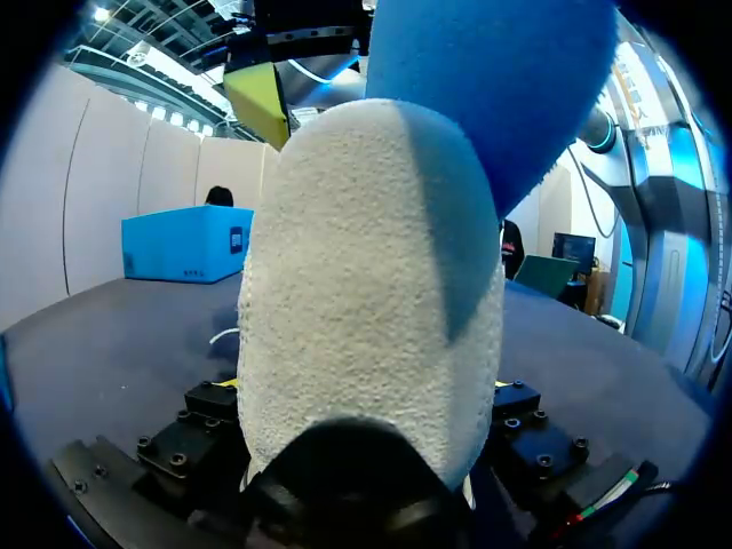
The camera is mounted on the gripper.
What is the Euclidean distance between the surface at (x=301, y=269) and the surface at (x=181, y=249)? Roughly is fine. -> Approximately 453 mm
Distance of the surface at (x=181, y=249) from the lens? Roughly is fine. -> Approximately 355 mm
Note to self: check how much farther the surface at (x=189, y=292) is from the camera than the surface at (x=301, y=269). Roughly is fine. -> Approximately 274 mm
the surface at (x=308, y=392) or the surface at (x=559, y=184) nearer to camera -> The surface at (x=308, y=392)
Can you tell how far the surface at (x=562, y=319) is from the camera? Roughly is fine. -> Approximately 260 mm
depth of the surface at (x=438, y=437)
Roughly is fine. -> Approximately 41 mm
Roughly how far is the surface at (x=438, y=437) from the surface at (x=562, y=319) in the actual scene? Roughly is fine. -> Approximately 350 mm
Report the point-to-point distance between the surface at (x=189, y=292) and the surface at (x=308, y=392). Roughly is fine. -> Approximately 390 mm
